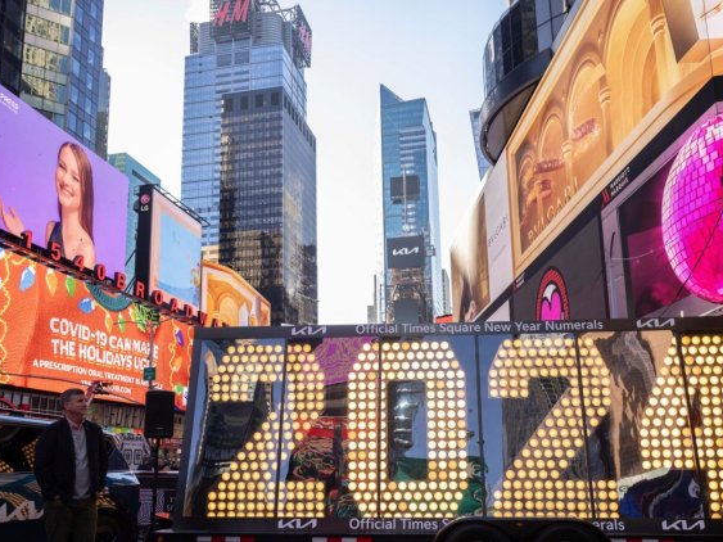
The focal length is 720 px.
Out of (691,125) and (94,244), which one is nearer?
(691,125)

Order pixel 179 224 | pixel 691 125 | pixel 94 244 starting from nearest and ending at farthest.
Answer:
pixel 691 125, pixel 94 244, pixel 179 224

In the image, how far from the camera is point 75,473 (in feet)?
21.8

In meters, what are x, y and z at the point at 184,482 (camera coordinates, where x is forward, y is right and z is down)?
(6.33, -1.54, 1.84)

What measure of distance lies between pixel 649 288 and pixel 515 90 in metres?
21.5

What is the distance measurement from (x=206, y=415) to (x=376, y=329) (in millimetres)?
1716

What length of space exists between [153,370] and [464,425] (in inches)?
1141

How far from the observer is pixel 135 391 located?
4048cm

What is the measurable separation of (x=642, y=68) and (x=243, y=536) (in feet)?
57.8

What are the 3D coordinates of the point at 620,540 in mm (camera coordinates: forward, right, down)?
(5757, 2096, 2174)

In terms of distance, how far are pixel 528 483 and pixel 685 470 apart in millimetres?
1312

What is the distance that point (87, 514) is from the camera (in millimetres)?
6747

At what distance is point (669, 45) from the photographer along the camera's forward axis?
17875 mm

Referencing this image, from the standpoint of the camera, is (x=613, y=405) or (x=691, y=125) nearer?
(x=613, y=405)

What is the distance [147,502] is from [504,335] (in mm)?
9319

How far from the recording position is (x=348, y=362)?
6616 mm

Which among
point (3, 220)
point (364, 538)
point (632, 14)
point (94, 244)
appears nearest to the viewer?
point (364, 538)

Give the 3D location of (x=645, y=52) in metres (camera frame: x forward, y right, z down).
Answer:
(19.22, 7.67, -5.91)

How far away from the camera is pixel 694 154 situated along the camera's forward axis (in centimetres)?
1628

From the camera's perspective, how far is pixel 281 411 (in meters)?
6.53

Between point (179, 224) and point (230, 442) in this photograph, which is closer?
point (230, 442)

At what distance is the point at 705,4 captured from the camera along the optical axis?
1663 cm

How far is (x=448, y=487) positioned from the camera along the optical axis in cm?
616
